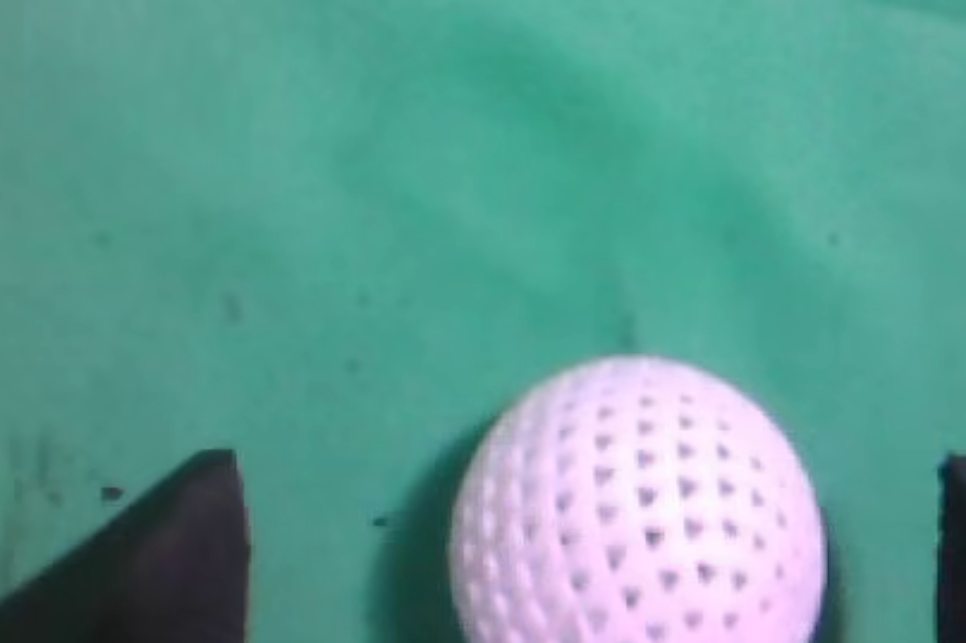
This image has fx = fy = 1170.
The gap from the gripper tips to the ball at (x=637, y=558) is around 0.5 in.
